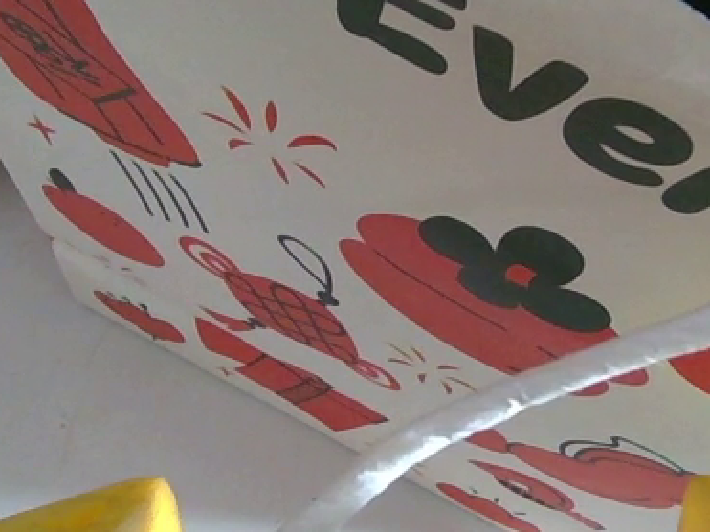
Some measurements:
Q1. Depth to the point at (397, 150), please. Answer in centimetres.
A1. ~10.7 cm

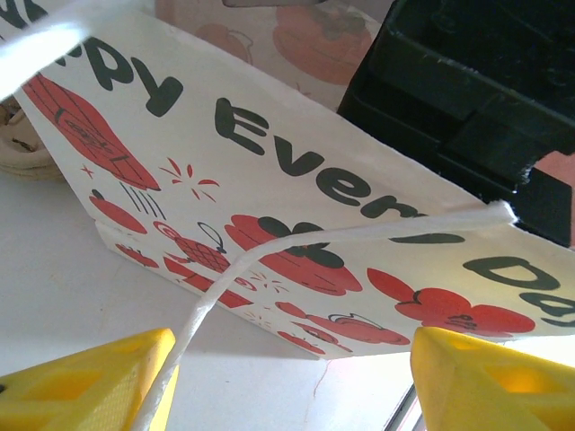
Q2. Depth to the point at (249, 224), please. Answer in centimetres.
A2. ~14.0 cm

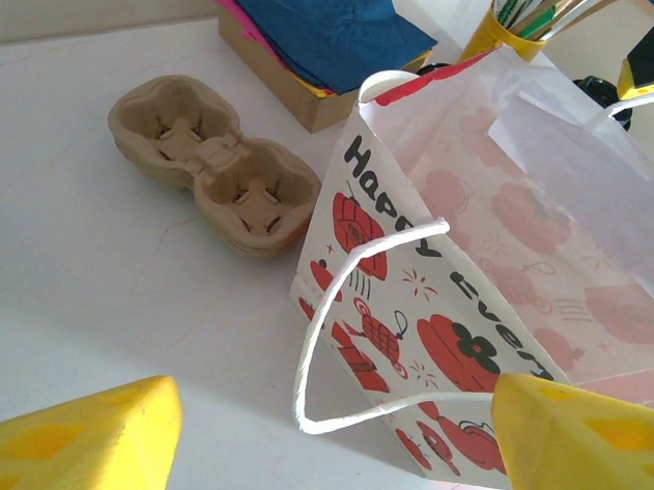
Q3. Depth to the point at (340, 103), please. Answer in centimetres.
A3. ~48.8 cm

